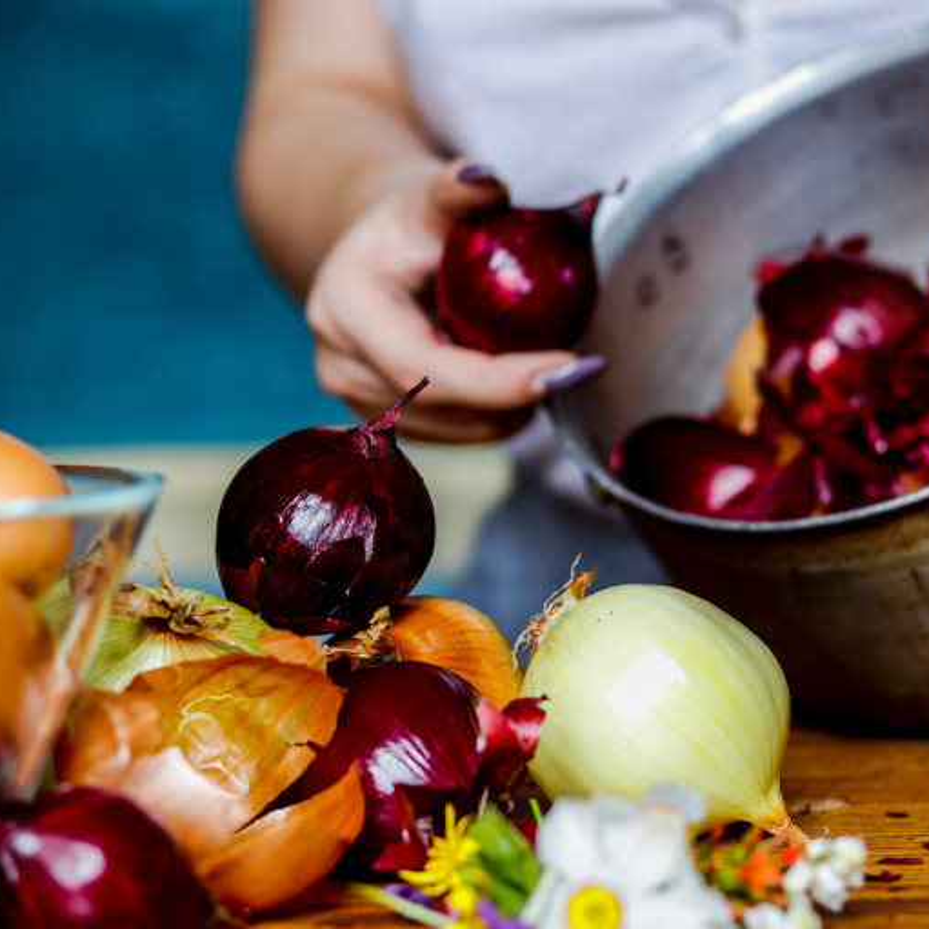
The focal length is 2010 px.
Operator: What gripper opening do I need for the white onion at <660, 702>? Tell me briefly.
Robot: The white onion at <660, 702> measures 60 mm across.
Operator: I'm curious how long the white onion at <660, 702> is. Tell me briefly.
Robot: The physical length of the white onion at <660, 702> comes to roughly 95 mm.
